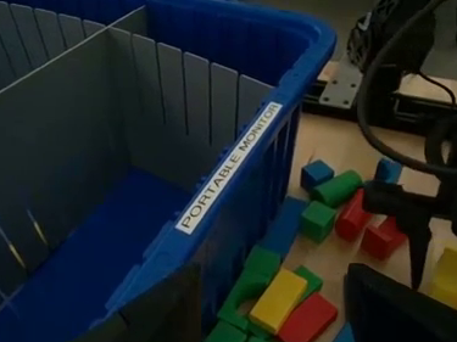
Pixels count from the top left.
1. left or right of the gripper, the small yellow block located at (279,300)? Reply in plain English.
From the hand's current position, the small yellow block located at (279,300) is to the right.
2. left or right of the gripper, the red block located at (315,313)? Reply in plain English.
From the hand's current position, the red block located at (315,313) is to the right.
3. How far does the hand need to go straight ahead to be even with the small yellow block located at (279,300)? Reply in plain English.
The remaining forward travel before the fingers are even with the small yellow block located at (279,300) is 221 millimeters.
